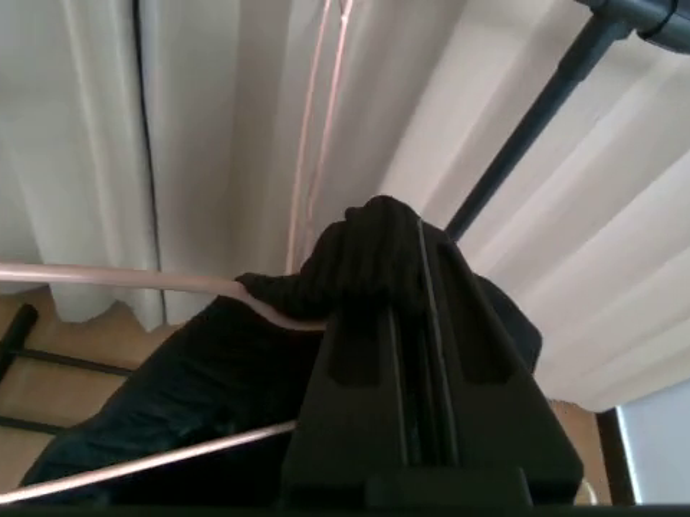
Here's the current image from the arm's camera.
Question: how far away is the point at <6, 306> from the camera in this shot
Answer: 1176mm

Question: Could you check which is nearer to the camera, the point at <118, 260> or the point at <81, 336>?
Answer: the point at <118, 260>

Question: Compute the depth of the point at <375, 184> in camera coordinates.
Answer: 804mm

